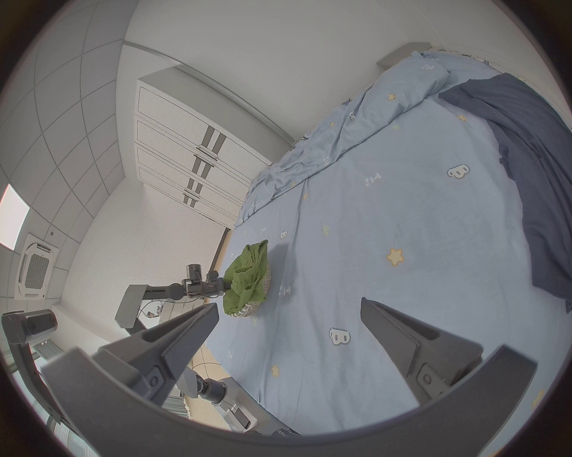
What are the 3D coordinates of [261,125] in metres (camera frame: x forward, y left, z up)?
(1.424, 0.251, 1.083)

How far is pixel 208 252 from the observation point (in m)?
3.285

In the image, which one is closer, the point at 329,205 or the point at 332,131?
the point at 329,205

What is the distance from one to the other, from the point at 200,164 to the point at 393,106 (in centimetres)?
168.0

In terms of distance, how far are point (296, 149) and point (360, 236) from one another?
0.832 meters

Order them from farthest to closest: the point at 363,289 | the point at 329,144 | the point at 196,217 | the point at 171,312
the point at 196,217 → the point at 171,312 → the point at 329,144 → the point at 363,289

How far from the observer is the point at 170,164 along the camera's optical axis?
4.797 ft

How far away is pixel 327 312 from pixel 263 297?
21.6cm

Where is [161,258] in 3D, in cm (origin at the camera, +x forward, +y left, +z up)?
(260.7, 254.9, -61.2)

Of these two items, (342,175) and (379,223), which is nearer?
(379,223)

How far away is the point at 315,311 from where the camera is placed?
0.351 m

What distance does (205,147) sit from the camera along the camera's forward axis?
125.9cm

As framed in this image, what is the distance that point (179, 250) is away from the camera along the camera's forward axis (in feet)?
9.493

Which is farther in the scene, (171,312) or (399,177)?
(171,312)

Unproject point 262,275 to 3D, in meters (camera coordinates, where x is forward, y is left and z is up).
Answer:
(0.481, 0.072, -0.148)

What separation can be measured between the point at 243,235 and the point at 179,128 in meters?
1.172

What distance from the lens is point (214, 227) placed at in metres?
3.483

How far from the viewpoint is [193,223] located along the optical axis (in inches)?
124.71

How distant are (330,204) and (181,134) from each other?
4.997ft

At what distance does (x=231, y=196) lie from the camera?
1831mm

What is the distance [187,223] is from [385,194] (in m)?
3.678

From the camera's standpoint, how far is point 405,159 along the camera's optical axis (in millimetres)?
329

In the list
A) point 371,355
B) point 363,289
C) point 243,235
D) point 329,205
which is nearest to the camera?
point 371,355
